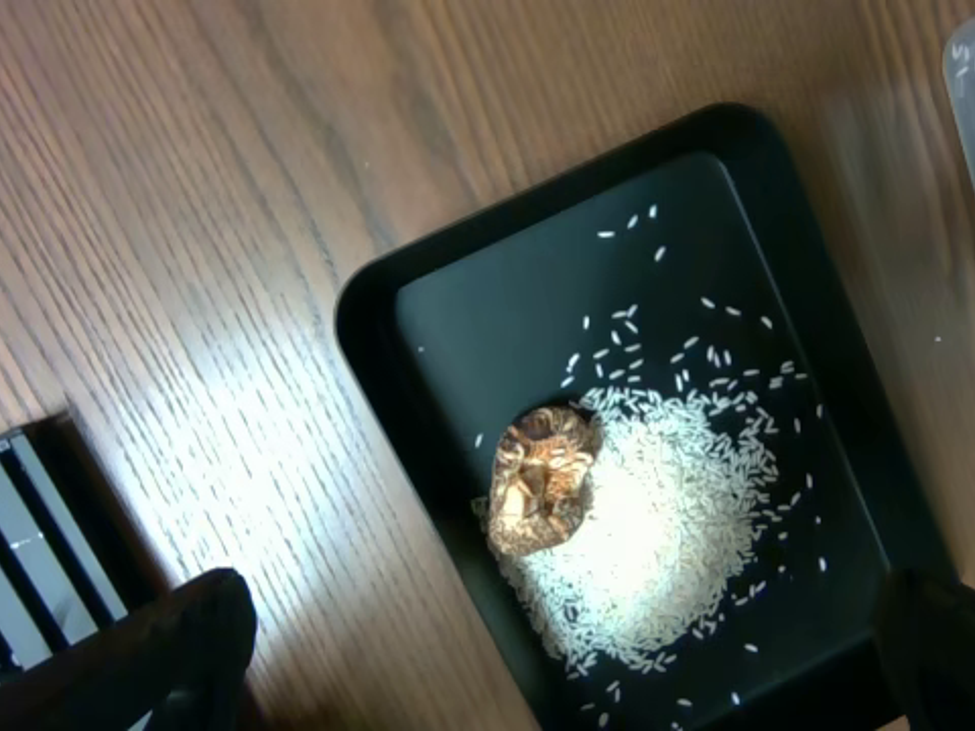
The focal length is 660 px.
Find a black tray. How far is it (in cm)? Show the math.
Position in the image: (460, 317)
Endpoints: (459, 570), (874, 378)
Size in pixels = √((874 - 459)² + (570 - 378)²) = 457 px
Real size ≈ 19.4 cm
Depth = focal length × real size / size in pixels = 660 × 19.4 / 457 = 28.0 cm
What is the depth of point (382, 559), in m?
0.296
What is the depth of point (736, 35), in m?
0.289
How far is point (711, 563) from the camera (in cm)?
30.9
